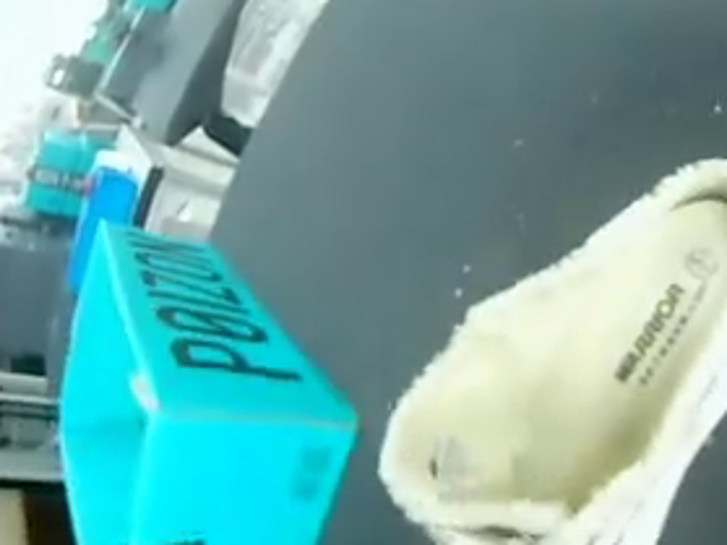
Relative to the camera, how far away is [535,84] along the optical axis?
1.119 feet

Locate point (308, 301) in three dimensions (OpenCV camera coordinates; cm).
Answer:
(-4.8, 2.3, 47.7)

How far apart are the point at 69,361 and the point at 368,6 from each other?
54.0 cm

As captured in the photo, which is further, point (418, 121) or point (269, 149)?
point (269, 149)

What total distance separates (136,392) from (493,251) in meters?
0.561

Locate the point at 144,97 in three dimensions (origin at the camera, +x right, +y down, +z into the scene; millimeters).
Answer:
(-736, -576, 1628)

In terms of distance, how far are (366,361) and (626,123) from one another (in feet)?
0.781

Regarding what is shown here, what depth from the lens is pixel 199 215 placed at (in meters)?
1.496

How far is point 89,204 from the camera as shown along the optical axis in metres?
1.332

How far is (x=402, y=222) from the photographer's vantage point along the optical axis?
404 mm

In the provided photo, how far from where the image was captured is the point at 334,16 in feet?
2.069

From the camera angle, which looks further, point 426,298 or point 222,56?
point 222,56

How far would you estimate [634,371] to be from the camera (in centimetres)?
21.4

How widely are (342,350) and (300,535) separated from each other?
0.477 feet

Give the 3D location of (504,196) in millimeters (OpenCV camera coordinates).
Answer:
(85, -48, 334)

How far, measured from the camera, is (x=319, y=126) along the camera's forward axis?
554 mm

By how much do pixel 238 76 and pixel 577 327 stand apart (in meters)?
2.862

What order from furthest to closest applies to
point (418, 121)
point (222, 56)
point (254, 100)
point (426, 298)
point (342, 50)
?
1. point (254, 100)
2. point (222, 56)
3. point (342, 50)
4. point (418, 121)
5. point (426, 298)

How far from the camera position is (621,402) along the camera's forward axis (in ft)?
0.695

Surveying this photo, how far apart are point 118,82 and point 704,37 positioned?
211.6 cm

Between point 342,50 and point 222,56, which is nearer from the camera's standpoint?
point 342,50

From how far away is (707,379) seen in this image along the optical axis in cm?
14.8

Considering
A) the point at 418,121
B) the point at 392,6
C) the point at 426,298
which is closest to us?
the point at 426,298
